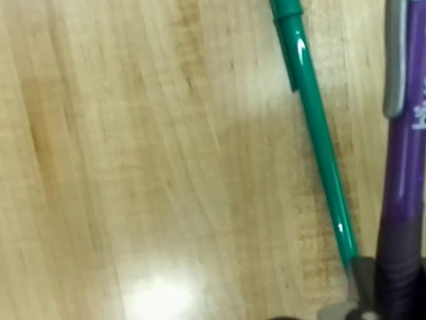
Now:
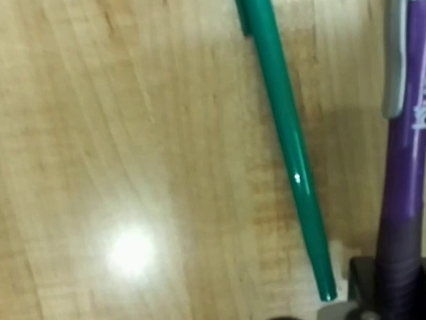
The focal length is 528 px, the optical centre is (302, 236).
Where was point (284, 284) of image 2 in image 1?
[323, 290]
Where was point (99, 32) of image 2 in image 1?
[182, 91]
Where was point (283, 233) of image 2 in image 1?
[322, 247]
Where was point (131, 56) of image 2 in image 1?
[205, 108]
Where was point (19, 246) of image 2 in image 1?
[110, 259]
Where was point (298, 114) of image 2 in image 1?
[333, 151]
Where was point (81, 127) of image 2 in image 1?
[164, 163]
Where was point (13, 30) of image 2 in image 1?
[118, 91]
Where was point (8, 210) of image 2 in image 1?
[104, 230]
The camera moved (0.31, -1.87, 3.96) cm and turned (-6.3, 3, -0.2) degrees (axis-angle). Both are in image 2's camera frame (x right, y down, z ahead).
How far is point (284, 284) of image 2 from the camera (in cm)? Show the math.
In image 1: (323, 290)
Lens distortion: small
Corrected for the turn = (323, 290) rotated by (6.3, -3, 0.2) degrees = (295, 232)
Disparity in y = 232 − 284 = -52 px
Pixels from centre = 232 − 236 = -4 px
Depth = (focal length × move down − pixels from centre × move ahead) ÷ disparity = (528 × (-1.87) − (-4) × 3.96) ÷ (-52) = (-987.36 − (-15.84)) ÷ (-52) = -971.52 ÷ (-52) = 18.7 cm
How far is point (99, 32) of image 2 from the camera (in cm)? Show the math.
In image 1: (182, 91)
Lens distortion: small
Corrected for the turn = (182, 91) rotated by (6.3, -3, 0.2) degrees = (148, 23)
Disparity in x = 148 − 99 = 49 px
Pixels from centre = 148 − 302 = -154 px
Depth = (focal length × move right − pixels from centre × move ahead) ÷ disparity = (528 × 0.31 − (-154) × 3.96) ÷ 49 = (163.68 − (-609.84)) ÷ 49 = 773.52 ÷ 49 = 15.8 cm
